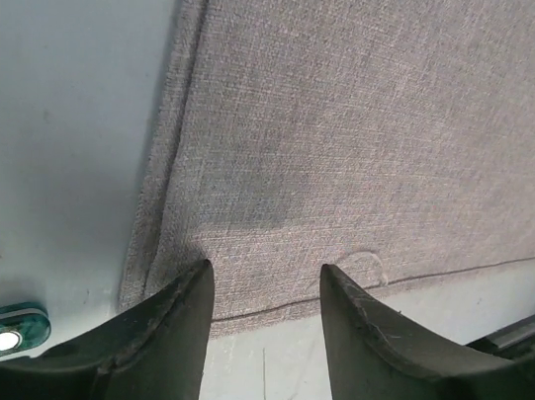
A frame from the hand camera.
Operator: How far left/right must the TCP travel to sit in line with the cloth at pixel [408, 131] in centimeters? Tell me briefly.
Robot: Best guess: 6.3 centimeters to the right.
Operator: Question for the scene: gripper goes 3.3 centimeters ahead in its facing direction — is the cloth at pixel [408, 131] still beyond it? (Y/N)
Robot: Y.
